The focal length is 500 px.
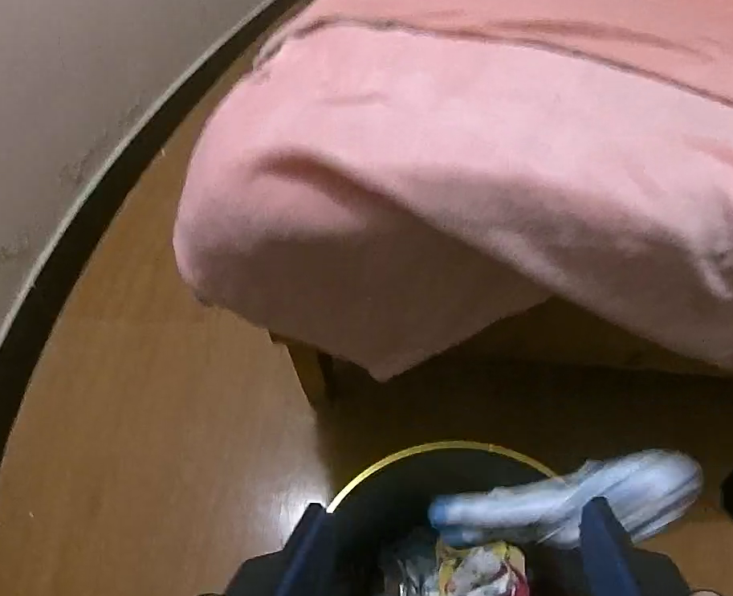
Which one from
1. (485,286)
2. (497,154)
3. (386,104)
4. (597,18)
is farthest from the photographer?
(597,18)

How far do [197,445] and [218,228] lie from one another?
0.440m

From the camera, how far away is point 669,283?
12.04 inches

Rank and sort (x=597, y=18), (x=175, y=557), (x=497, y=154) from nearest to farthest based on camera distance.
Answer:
(x=497, y=154), (x=175, y=557), (x=597, y=18)

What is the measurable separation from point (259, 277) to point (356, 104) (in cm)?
15.6

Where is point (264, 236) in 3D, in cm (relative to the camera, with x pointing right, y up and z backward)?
(-6.6, 4.0, -31.2)

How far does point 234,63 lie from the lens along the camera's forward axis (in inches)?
60.30

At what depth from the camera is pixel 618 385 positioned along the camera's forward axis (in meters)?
0.655

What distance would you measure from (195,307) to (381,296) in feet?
1.837

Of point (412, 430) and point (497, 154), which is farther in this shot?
point (412, 430)

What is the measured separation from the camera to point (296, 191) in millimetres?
303

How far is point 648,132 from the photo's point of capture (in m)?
0.370

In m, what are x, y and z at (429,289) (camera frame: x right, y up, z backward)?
(0.044, 0.006, -0.342)

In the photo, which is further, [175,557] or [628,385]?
[628,385]

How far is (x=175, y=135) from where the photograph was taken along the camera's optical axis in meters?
1.229

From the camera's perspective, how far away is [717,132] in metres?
0.389

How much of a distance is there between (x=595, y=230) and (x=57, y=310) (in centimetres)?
94.3

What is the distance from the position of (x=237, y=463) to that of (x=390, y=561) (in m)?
0.266

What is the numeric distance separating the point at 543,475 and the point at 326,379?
0.355 metres

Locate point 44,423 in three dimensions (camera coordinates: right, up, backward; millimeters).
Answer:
(-561, -179, -694)

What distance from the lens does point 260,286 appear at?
0.342 m

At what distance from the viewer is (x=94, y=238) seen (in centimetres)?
95.9

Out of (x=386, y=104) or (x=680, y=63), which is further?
(x=680, y=63)
